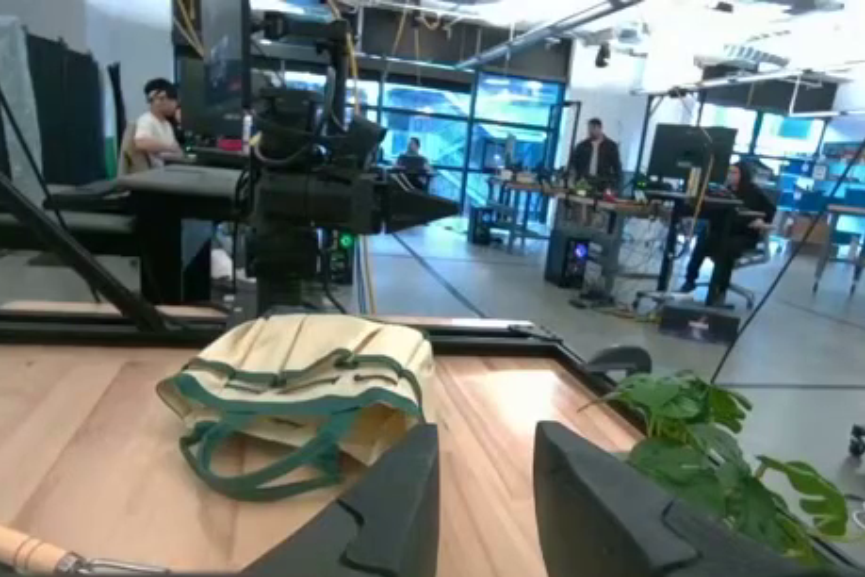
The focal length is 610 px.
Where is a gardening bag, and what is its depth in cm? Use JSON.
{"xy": [310, 383], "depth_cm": 44.0}
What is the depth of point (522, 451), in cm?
55.1
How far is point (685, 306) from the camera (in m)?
4.343
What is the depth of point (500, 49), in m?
5.547
